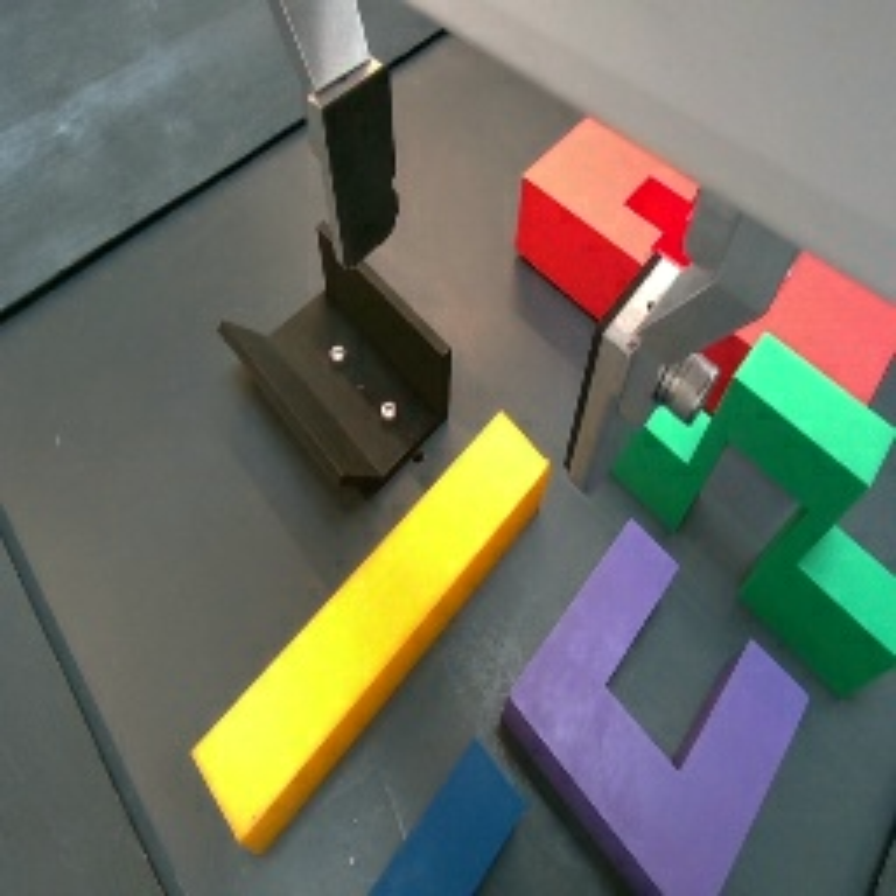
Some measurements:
> If every pixel's y is replaced by the image height minus y, which side of the blue block at x=474, y=813 does the long yellow bar land on, left or right?
Left
> From the camera's view, would pushing the blue block at x=474, y=813 on its right side make it slide toward the long yellow bar?
Yes
